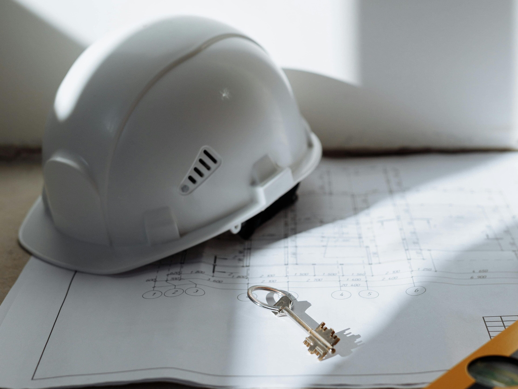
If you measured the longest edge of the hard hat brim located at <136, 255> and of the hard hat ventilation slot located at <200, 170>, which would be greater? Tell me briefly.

Looks like the hard hat brim.

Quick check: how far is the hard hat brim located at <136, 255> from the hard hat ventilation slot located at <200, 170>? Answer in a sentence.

It comes to 9.2 centimeters.

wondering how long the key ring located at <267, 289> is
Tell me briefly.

Best guess, 3.9 centimeters.

